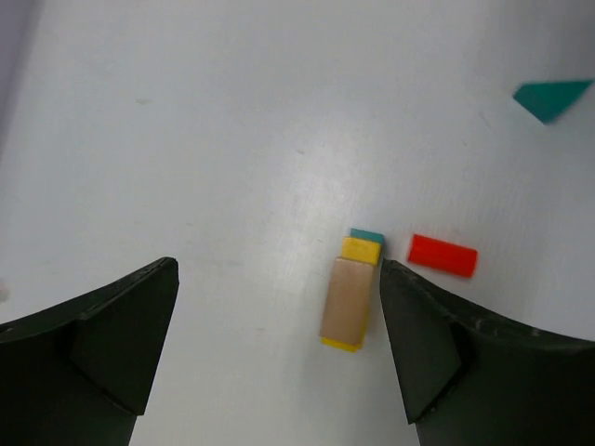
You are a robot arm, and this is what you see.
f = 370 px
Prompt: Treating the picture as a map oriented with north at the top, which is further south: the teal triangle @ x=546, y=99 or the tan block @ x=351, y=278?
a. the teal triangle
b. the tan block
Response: b. the tan block

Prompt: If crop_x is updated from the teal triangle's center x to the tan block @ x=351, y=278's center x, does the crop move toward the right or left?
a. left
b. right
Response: a. left

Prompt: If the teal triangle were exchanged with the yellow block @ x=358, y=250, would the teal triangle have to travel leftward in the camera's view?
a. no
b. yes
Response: b. yes

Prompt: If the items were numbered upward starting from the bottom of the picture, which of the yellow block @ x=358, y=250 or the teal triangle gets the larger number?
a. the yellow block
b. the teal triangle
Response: b. the teal triangle

